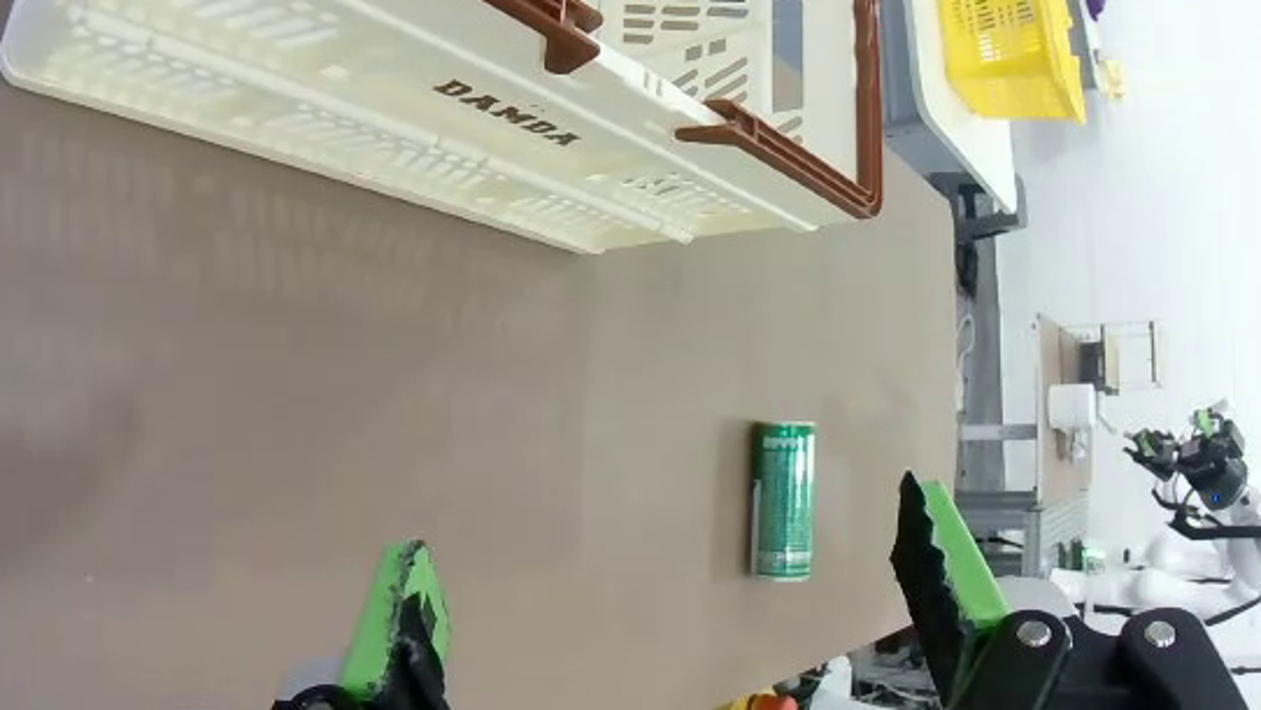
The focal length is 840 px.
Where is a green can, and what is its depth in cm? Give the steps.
Position in the image: (780, 550)
Edge pixels: (781, 580), (784, 422)
Size in the image = √((784 - 781)² + (580 - 422)²) = 158 px
Real size ≈ 13.2 cm
Depth = focal length · real size / size in the image = 840 · 13.2 / 158 = 70.2 cm
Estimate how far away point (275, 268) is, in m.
0.379
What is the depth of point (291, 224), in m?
0.389
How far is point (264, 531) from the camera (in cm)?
36.1
